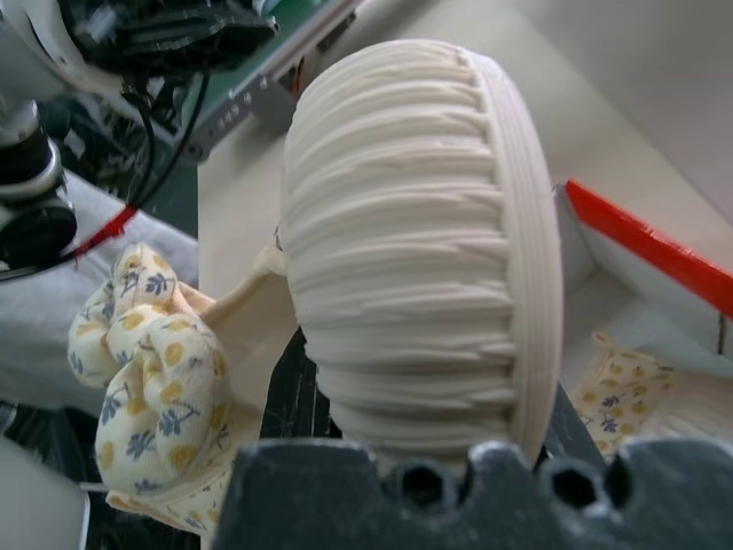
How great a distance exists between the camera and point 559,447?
0.244 ft

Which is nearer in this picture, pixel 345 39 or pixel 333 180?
pixel 333 180

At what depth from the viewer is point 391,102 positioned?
0.07 meters

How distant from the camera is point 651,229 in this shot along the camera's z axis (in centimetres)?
16.0

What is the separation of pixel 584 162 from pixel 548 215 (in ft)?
0.77

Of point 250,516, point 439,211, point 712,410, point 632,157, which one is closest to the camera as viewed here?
point 250,516

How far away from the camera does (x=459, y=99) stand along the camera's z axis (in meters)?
0.07

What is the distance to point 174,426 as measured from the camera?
0.372 feet

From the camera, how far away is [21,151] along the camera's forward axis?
296mm

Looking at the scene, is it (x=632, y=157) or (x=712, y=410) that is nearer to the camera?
(x=712, y=410)

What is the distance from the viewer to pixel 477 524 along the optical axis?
48mm

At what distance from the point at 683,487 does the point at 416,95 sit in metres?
0.06

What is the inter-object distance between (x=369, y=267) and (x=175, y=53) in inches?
7.20

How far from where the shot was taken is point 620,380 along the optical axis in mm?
216

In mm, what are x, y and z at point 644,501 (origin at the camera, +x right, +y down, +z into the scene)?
(31, 26, 50)

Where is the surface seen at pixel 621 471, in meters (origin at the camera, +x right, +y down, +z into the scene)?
(0.031, 0.024, 0.055)

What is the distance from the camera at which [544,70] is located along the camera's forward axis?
323 millimetres

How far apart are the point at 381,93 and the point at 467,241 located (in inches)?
1.08

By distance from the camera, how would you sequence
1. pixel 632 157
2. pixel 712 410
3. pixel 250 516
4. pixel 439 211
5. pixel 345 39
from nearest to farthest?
pixel 250 516, pixel 439 211, pixel 712 410, pixel 632 157, pixel 345 39

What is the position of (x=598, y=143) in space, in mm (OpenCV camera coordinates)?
(143, -78, 275)

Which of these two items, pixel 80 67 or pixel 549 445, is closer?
pixel 549 445

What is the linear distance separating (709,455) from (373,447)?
46 millimetres
